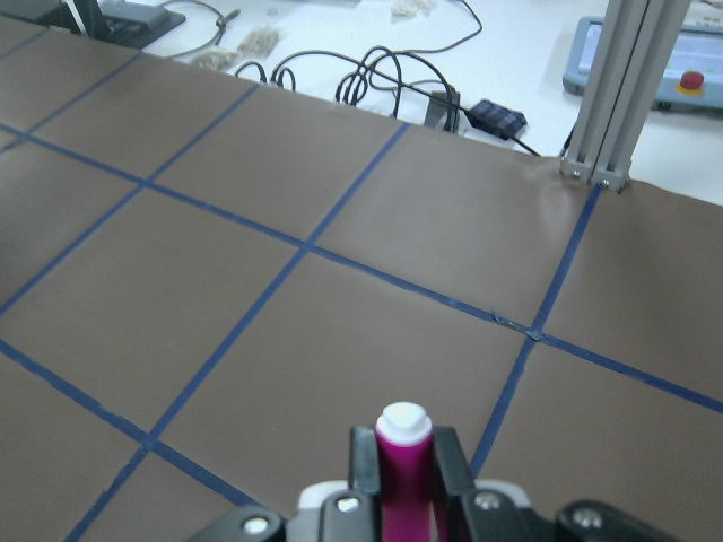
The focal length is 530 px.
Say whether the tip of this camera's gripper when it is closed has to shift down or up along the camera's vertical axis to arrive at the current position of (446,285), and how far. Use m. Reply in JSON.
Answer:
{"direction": "up", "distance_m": 0.044}

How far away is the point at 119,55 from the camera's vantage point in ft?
2.804

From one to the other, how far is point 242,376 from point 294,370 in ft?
0.153

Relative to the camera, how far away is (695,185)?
0.651m

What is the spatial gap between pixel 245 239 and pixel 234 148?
0.548 feet

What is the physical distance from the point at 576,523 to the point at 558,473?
324 mm

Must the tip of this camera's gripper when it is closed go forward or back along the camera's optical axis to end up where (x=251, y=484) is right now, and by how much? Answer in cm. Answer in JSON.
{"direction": "forward", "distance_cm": 24.6}

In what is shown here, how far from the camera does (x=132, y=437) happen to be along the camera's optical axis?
439 mm

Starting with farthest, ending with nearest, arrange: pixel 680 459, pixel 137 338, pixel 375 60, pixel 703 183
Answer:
pixel 375 60
pixel 703 183
pixel 137 338
pixel 680 459

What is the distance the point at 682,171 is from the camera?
0.671 metres

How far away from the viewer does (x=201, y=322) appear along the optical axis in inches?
19.96

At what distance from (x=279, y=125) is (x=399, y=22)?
0.439 meters

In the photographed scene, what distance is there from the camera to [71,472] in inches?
16.68

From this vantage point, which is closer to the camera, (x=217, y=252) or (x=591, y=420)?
(x=591, y=420)

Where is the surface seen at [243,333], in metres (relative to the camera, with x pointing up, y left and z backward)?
(-0.059, 0.113, -0.496)

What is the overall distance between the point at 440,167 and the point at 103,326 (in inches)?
15.80

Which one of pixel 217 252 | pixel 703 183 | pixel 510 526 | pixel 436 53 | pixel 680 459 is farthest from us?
pixel 436 53

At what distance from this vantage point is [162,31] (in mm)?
1040

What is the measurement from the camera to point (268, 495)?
401 millimetres

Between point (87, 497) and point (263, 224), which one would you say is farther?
point (263, 224)

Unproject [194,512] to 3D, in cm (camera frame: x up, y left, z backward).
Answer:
(-18.2, 12.8, -39.7)

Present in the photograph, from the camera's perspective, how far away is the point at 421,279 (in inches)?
20.39

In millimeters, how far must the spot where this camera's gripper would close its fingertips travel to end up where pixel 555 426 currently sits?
298

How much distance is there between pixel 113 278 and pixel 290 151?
0.257m

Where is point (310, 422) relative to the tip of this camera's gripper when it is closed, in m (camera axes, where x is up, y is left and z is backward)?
(-0.068, 0.056, -0.274)

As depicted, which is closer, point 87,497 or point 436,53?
point 87,497

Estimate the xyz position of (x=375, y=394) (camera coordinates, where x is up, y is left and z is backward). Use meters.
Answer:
(-0.105, -0.010, -0.445)
